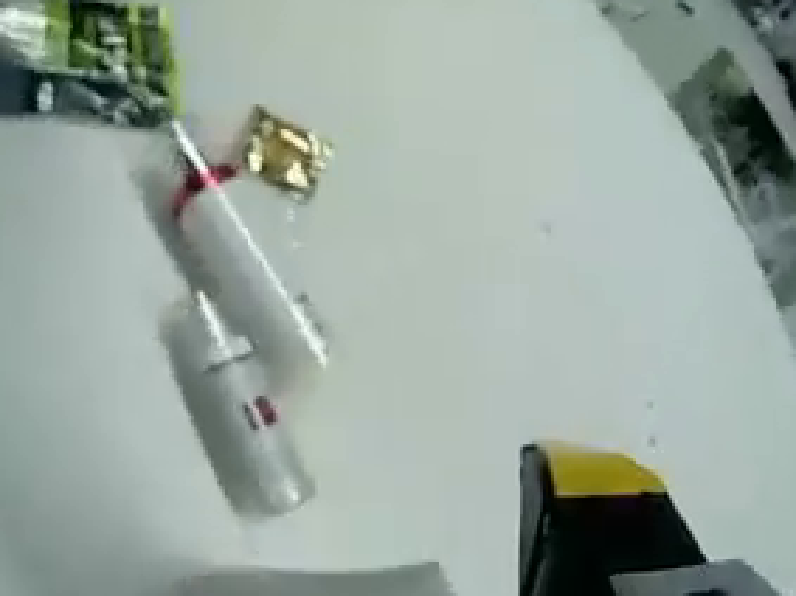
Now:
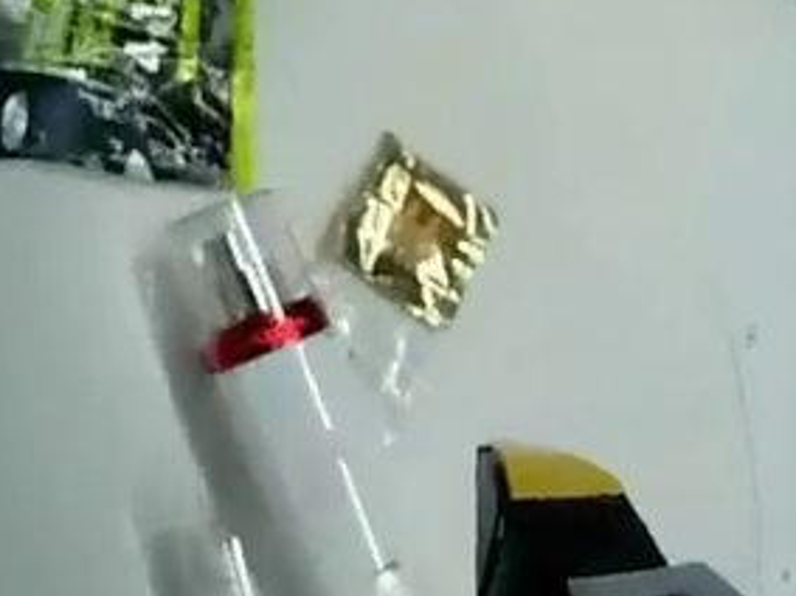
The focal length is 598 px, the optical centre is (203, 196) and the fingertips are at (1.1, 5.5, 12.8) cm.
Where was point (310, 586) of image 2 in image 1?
[257, 326]
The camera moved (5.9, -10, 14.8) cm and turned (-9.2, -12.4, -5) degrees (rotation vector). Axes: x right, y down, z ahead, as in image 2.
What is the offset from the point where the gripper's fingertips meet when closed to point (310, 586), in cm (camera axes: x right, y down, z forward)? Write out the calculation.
Match in image 1: (257, 326)
Lens distortion: too large to triangulate
Depth ≈ 15.4 cm
Right of the camera ≈ 3.3 cm
Down from the camera ≈ 12.0 cm
Offset = (right, down, depth) - fingertips = (3.3, 12.0, 15.4) - (1.1, 5.5, 12.8) = (2.2, 6.5, 2.6) cm
Would the fingertips close on that exact spot? no
